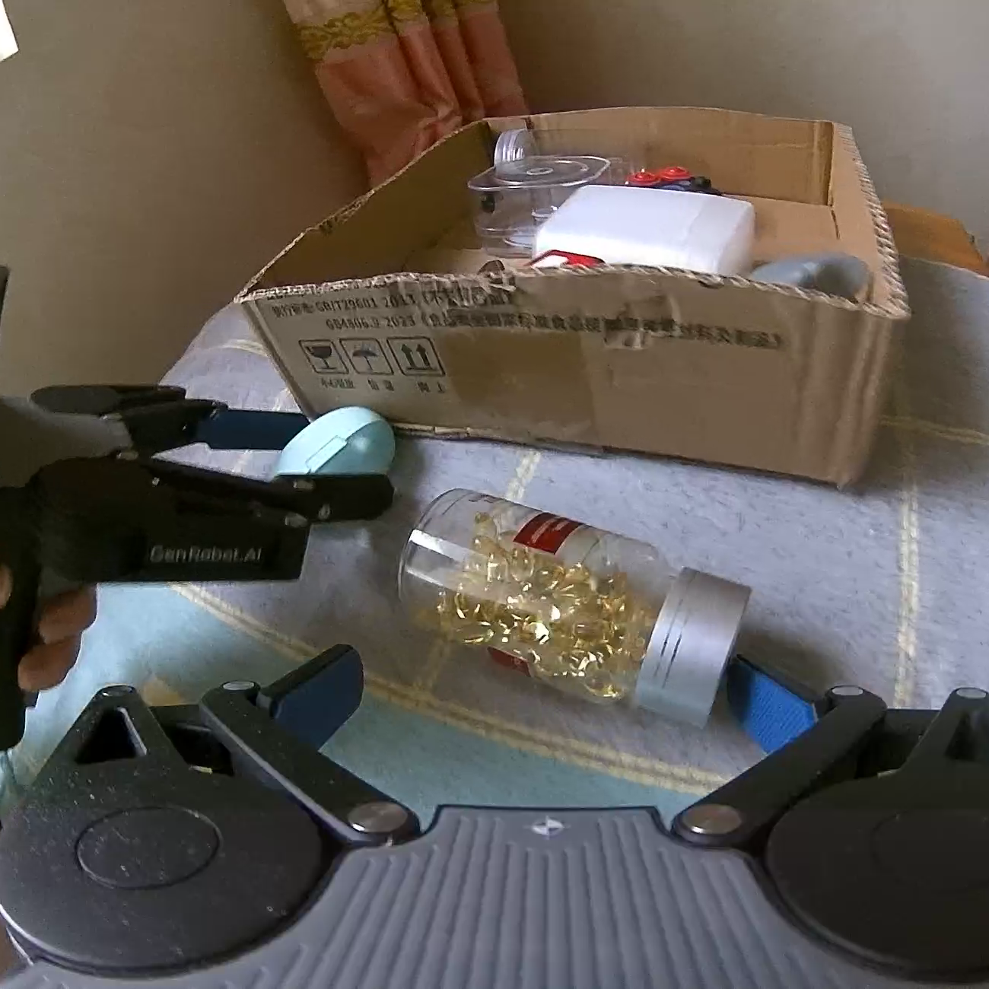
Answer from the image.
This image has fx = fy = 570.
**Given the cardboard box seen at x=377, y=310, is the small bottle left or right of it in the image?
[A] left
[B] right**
[B] right

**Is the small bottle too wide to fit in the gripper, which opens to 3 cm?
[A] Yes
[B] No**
[A] Yes

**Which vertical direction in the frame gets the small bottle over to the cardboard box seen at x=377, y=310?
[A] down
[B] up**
[B] up

